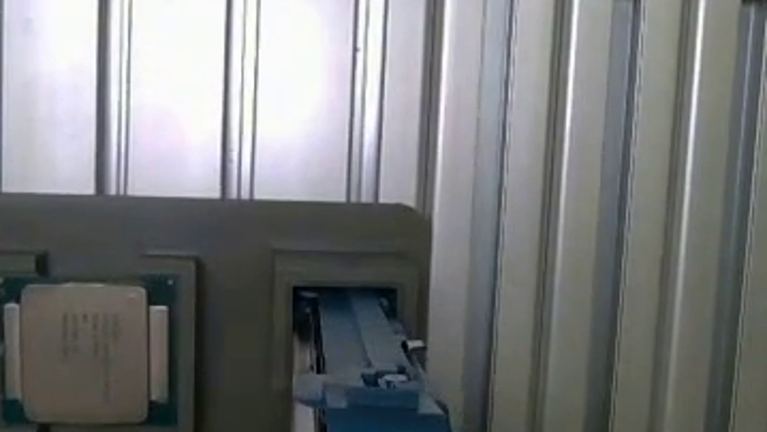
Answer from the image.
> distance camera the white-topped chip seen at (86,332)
245 mm.
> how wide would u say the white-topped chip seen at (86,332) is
37 mm.
